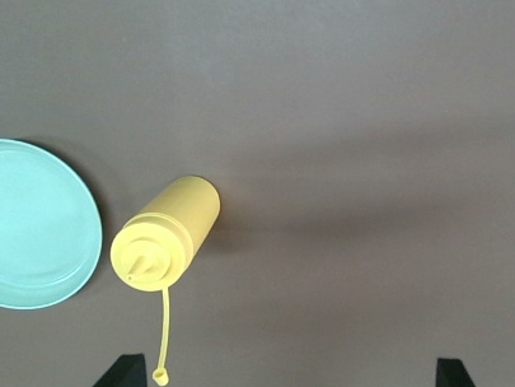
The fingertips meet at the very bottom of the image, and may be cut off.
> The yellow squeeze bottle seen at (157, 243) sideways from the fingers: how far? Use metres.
Best guess: 0.126m left.
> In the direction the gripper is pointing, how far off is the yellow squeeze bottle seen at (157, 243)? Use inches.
It's 9.3in.
